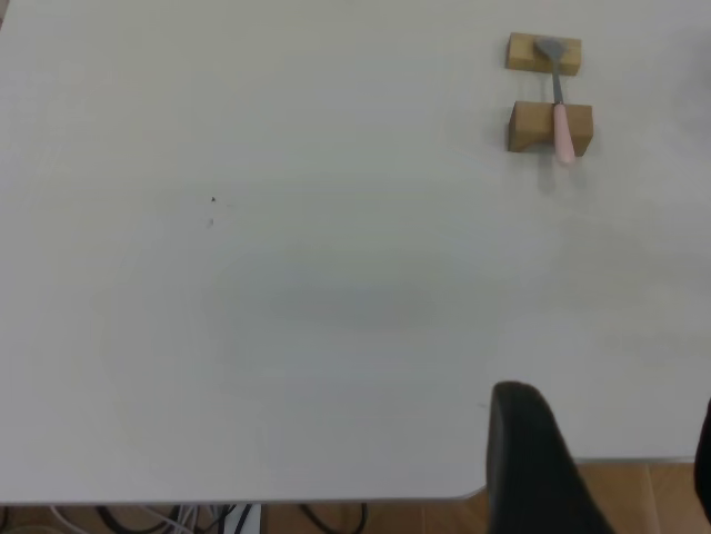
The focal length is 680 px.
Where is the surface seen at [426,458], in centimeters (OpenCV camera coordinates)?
(4.3, 12.4, 46.1)

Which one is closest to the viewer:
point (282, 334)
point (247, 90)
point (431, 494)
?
point (431, 494)

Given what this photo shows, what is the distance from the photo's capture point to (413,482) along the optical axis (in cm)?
45.5

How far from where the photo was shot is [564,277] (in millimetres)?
518

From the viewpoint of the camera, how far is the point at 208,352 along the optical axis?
0.49 m

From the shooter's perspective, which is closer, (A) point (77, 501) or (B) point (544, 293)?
(A) point (77, 501)

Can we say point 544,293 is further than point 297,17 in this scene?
No

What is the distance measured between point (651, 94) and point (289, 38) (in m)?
0.32

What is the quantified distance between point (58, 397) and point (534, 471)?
0.46m

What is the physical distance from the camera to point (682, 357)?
490 millimetres

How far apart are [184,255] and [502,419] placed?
0.45 metres

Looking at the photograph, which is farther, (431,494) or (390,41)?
(390,41)

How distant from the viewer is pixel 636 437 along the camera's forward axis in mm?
466

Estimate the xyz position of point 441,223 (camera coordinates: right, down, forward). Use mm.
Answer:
(62, -42, 540)

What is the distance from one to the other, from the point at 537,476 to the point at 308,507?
1317 mm

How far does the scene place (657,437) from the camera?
46.6cm

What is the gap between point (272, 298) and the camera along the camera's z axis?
513 mm

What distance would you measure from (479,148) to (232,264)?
225 millimetres

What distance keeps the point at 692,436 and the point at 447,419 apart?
0.543 feet

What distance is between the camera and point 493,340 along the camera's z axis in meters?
0.50

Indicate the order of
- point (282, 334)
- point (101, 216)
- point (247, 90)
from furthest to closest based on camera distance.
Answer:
point (247, 90), point (101, 216), point (282, 334)

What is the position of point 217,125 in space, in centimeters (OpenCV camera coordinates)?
(-12.5, -12.8, 58.4)

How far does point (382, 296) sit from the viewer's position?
0.51 meters
